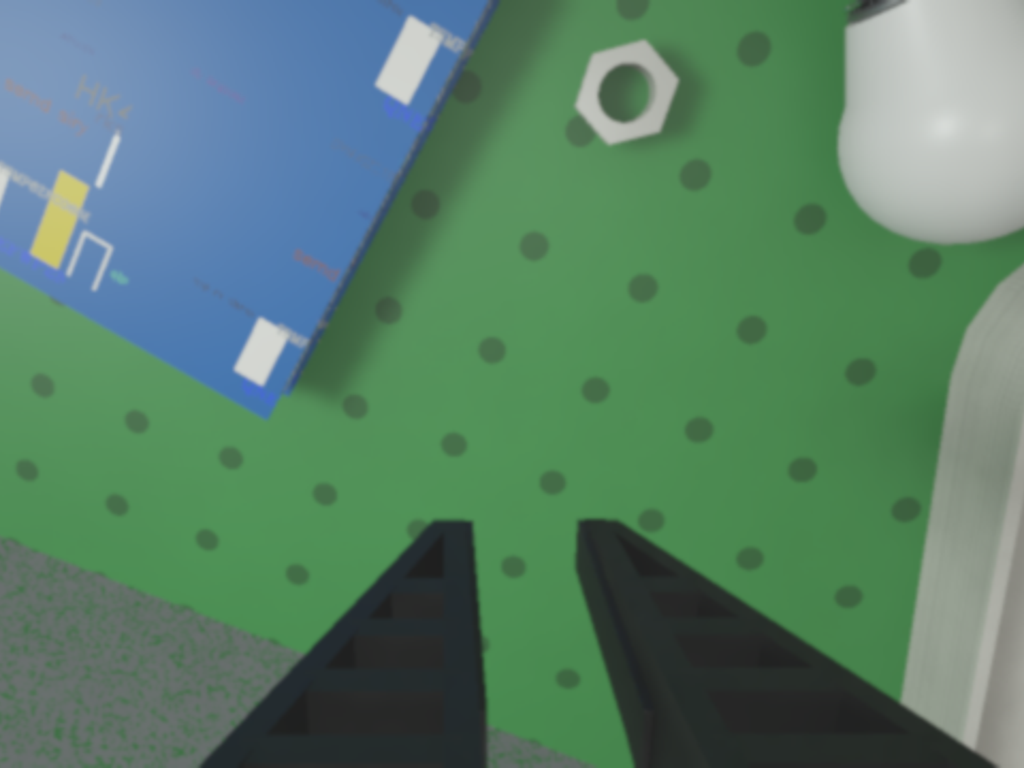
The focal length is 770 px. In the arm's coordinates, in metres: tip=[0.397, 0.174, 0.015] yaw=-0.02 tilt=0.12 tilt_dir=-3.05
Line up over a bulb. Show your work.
Bulb: at (967, 114)
Where the gripper would land: (532, 333)
Error right in the image ≈ 0.074 m
Error up in the image ≈ 0.052 m
Image right, in the arm's axes = (cos(yaw), sin(yaw)) = (cos(-0.02), sin(-0.02)) = (1.000, -0.020)
Image up, in the arm's axes = (-sin(yaw), cos(yaw)) = (0.020, 1.000)
Move = error right × image right + error up × image up = 0.074 × (1.000, -0.020) + 0.052 × (0.020, 1.000) = (0.075, 0.051) m
Target = tip + move = (0.397, 0.174) + (0.075, 0.051) = (0.472, 0.225) m
Length of the move = √(0.075² + 0.051²) = 0.091 m
Already lined up (within 0.02 m)? 0.091 ≥ 0.02, so no
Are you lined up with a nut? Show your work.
Nut: at (656, 86)
Where the gripper would land: (532, 333)
Error right in the image ≈ 0.025 m
Error up in the image ≈ 0.059 m
Image right, in the arm's axes = (cos(yaw), sin(yaw)) = (cos(-0.02), sin(-0.02)) = (1.000, -0.020)
Image up, in the arm's axes = (-sin(yaw), cos(yaw)) = (0.020, 1.000)
Move = error right × image right + error up × image up = 0.025 × (1.000, -0.020) + 0.059 × (0.020, 1.000) = (0.026, 0.058) m
Target = tip + move = (0.397, 0.174) + (0.026, 0.058) = (0.423, 0.232) m
Length of the move = √(0.026² + 0.058²) = 0.064 m
Lined up (within 0.02 m)? 0.064 ≥ 0.02, so no
